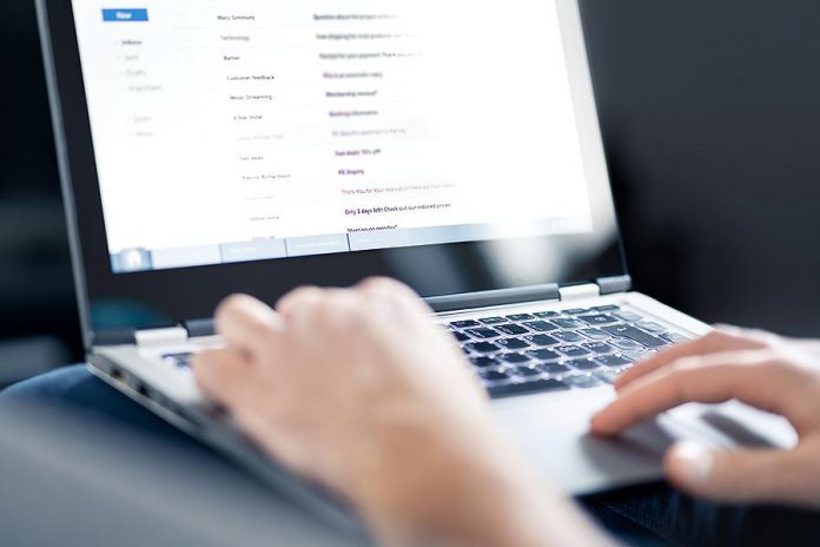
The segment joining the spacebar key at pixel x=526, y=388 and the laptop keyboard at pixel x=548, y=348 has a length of 6.8 cm.
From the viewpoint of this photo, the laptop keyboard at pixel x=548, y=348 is 76.2 cm away.
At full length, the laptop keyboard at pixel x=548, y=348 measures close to 29.2 cm.
